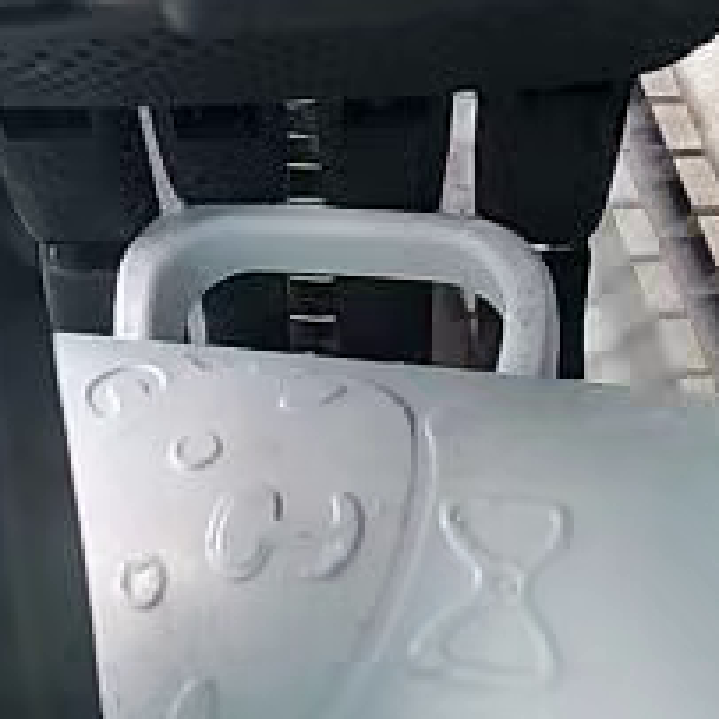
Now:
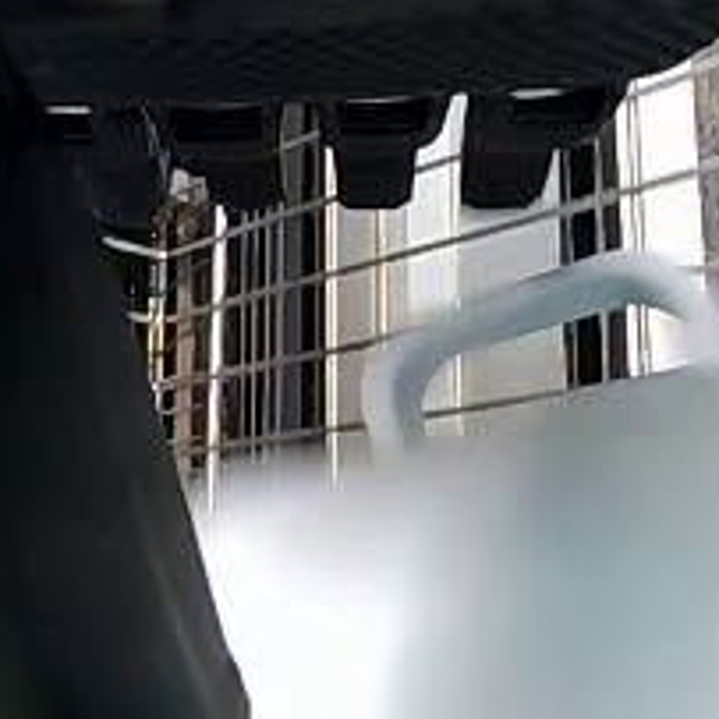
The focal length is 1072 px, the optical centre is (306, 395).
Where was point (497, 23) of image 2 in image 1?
on the gripper
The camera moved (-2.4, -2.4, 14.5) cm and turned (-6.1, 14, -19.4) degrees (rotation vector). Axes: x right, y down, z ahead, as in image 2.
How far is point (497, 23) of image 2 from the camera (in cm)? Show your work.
In image 1: it moves with the camera, so can't triangulate
Depth ≈ 7.7 cm
